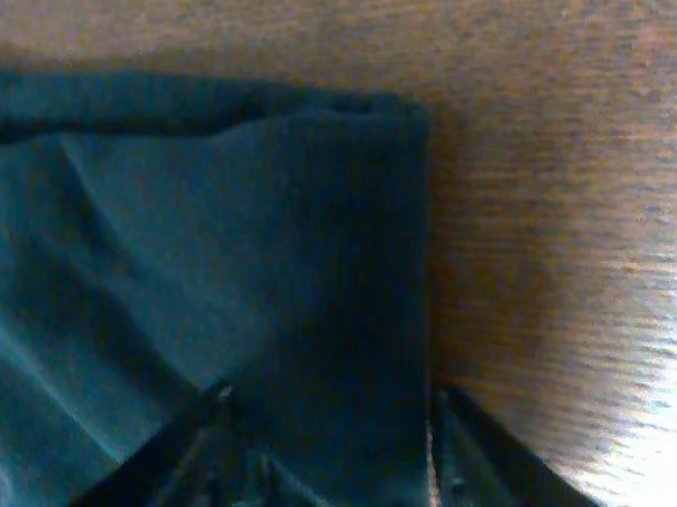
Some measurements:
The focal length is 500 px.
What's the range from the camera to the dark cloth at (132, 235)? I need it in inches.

4.2 inches.

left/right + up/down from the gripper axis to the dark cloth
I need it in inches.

Left by 1.7 inches, up by 1.0 inches.

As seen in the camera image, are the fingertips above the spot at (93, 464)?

Yes.

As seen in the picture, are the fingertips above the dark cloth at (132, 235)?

No.

